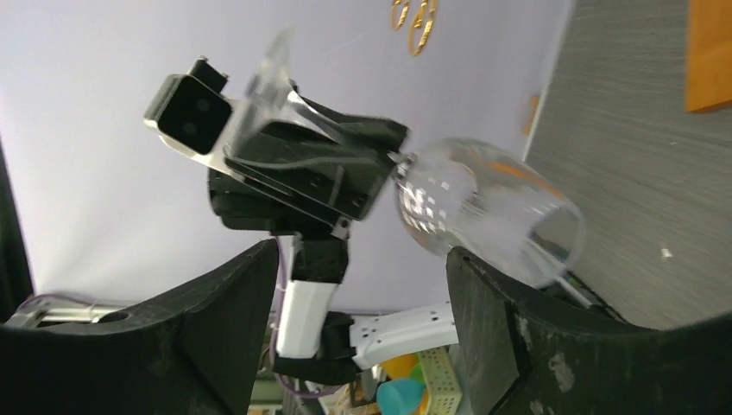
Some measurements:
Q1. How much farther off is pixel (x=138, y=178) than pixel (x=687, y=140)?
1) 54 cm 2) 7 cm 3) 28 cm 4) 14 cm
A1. 3) 28 cm

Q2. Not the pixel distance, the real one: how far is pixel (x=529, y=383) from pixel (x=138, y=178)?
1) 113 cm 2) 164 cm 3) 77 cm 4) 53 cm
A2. 3) 77 cm

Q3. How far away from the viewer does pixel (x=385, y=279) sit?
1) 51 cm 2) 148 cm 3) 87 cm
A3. 3) 87 cm

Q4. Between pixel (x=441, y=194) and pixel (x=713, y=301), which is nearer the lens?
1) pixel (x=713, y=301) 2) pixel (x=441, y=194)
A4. 2) pixel (x=441, y=194)

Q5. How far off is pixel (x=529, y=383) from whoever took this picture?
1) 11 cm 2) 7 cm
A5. 2) 7 cm

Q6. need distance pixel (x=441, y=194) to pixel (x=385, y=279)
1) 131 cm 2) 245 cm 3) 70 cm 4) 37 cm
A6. 3) 70 cm

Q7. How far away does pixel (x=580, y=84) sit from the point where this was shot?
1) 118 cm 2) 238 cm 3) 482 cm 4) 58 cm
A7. 4) 58 cm

